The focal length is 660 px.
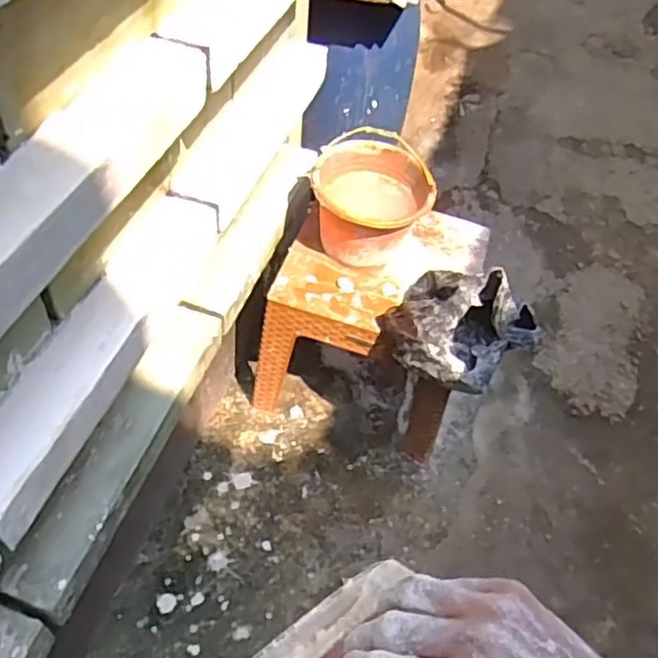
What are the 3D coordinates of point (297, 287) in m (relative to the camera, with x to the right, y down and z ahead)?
(-0.071, -0.094, 1.493)

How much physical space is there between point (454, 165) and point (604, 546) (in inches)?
59.87

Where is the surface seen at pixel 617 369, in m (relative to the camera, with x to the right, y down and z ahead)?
(0.896, 0.127, 2.049)

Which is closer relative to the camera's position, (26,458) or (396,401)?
(26,458)

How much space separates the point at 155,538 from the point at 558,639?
1.366 m

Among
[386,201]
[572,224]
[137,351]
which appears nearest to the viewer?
[137,351]

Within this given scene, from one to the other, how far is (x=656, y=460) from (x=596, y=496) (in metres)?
0.241

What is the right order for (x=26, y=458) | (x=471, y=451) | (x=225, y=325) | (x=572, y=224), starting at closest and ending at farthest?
(x=26, y=458)
(x=225, y=325)
(x=471, y=451)
(x=572, y=224)

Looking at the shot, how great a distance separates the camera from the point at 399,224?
1389 mm

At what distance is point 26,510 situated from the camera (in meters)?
0.809

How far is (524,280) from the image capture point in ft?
7.185

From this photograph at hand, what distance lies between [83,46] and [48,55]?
62 mm

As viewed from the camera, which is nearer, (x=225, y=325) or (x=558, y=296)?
(x=225, y=325)

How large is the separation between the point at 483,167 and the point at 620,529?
4.687 ft

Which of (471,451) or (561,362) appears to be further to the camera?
(561,362)

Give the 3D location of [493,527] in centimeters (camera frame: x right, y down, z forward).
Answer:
(42.3, 51.1, 169.6)

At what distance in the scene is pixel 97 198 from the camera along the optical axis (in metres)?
0.754

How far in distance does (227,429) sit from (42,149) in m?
1.138

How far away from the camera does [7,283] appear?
0.645m

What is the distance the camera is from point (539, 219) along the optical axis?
2412 millimetres

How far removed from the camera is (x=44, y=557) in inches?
39.70

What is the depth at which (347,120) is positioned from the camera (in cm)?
194.9

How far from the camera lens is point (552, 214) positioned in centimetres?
241.1
